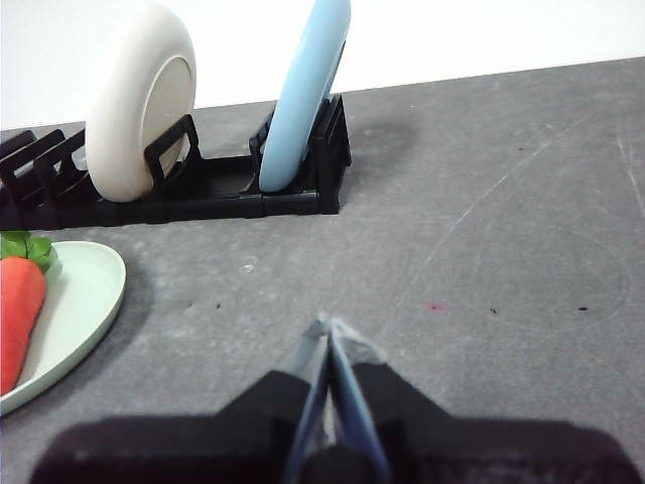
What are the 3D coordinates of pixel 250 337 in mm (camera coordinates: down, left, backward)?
(66, 54, -308)

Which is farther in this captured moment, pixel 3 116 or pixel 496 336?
pixel 3 116

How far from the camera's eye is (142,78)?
39.1cm

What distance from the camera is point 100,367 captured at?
0.309 meters

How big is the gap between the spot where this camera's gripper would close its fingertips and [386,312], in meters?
0.178

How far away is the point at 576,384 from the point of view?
23.9 cm

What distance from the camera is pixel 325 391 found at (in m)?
0.121

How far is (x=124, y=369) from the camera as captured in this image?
303mm

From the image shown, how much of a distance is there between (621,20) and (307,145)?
528 mm

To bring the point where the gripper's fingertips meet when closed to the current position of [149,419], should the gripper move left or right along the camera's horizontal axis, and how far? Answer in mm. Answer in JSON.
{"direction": "left", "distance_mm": 22}

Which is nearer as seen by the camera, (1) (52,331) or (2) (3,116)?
(1) (52,331)

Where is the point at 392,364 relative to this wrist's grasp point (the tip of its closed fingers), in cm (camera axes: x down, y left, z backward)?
(4.8, -3.7, -13.6)

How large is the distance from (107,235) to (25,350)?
0.549 feet

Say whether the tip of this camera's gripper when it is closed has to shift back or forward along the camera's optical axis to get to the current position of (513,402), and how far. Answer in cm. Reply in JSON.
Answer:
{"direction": "forward", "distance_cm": 10.2}

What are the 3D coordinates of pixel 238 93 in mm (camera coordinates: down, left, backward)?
(-250, 156, -773)

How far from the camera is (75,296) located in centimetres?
37.7

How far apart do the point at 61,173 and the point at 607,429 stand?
542 mm

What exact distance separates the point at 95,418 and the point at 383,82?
621 millimetres

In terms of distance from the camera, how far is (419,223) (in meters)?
0.390

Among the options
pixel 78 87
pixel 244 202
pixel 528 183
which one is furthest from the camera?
pixel 78 87

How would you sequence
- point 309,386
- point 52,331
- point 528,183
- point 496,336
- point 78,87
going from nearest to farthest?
point 309,386 < point 496,336 < point 52,331 < point 528,183 < point 78,87

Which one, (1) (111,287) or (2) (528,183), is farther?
(2) (528,183)

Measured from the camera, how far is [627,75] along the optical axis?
1.955 ft

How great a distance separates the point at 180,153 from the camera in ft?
1.742

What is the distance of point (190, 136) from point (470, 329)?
0.392m

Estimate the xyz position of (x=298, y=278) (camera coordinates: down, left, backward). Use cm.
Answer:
(3.0, 2.5, -35.4)

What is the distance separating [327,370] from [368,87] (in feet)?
2.239
